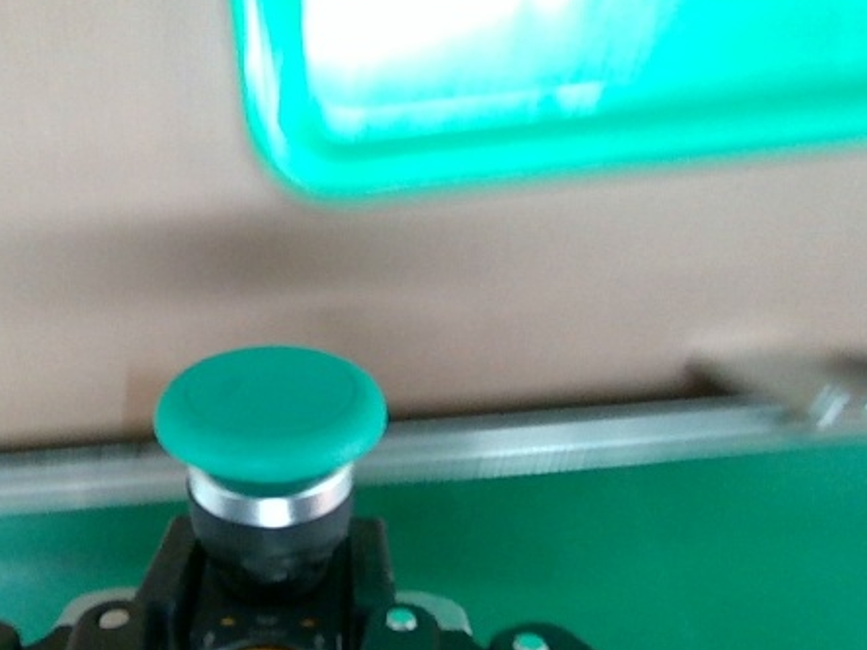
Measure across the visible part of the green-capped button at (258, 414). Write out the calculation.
True size ≈ 4.0 cm
Edge pixels: (157, 414), (385, 414)
Apparent size = 385 − 157 = 228 px
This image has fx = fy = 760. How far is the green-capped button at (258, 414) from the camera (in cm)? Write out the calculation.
Depth = focal length × true size ÷ apparent size = 760 × 4.0 ÷ 228 = 13.3 cm
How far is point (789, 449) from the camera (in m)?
0.20
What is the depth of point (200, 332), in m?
0.27
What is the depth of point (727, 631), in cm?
21.1
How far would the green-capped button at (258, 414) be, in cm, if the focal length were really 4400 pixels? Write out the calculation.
Depth = focal length × true size ÷ apparent size = 4400 × 4.0 ÷ 228 = 77.2 cm
